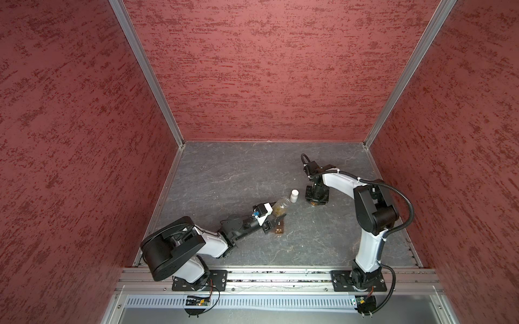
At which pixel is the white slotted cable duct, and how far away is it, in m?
(347, 301), 0.723 m
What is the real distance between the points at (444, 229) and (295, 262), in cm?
57.7
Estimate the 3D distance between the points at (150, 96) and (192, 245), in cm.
82.4
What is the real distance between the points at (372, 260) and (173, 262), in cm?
57.5
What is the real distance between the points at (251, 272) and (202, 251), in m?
0.331
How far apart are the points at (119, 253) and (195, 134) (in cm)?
71.6
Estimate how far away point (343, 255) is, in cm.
82.4
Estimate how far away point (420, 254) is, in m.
0.852
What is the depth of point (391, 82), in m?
0.964
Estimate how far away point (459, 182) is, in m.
0.676
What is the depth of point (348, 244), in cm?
85.4
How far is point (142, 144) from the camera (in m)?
0.898
